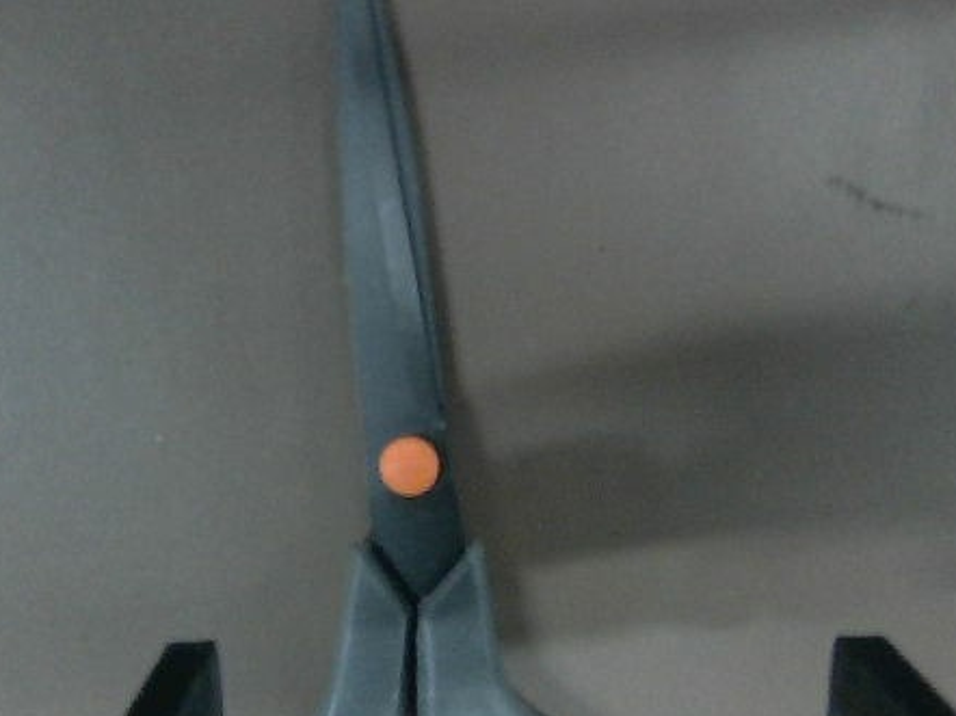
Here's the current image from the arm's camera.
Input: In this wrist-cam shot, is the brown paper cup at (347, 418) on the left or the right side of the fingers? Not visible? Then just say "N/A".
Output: N/A
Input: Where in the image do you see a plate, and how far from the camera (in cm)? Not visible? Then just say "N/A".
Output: N/A
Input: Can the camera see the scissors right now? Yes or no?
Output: yes
